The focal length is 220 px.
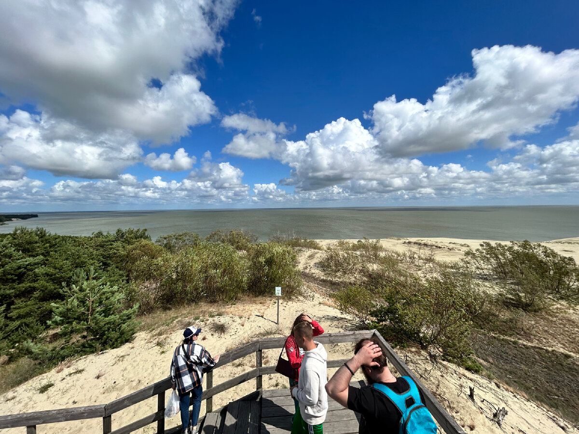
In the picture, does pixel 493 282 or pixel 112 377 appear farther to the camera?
pixel 493 282

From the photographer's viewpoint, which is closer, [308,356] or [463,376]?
[308,356]

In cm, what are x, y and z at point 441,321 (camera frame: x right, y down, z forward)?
(457, 315, 659)

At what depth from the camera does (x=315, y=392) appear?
7.13ft

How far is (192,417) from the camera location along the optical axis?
344cm

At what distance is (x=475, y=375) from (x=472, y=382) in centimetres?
50

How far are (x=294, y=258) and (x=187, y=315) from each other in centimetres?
693

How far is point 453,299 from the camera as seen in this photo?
6754 millimetres

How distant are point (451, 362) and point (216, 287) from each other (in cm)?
987

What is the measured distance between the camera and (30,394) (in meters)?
5.59

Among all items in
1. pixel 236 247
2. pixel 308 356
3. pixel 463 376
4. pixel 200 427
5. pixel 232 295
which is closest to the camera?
pixel 308 356

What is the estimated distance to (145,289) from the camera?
10828 millimetres

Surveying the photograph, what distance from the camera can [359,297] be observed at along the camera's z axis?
870 centimetres

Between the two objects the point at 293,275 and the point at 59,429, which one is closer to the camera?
the point at 59,429

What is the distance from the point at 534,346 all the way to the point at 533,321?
87.2 inches

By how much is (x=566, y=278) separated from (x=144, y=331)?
1931 centimetres

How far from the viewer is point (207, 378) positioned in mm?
3328

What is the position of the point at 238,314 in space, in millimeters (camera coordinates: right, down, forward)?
(-2279, 4333, 9734)

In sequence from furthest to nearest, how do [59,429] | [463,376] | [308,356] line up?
1. [463,376]
2. [59,429]
3. [308,356]

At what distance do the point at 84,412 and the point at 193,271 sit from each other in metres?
8.75

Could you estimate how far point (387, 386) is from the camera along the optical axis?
5.64 feet

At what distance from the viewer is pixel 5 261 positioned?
7.43 metres

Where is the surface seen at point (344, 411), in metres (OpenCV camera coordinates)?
(0.84, 2.96, 3.34)
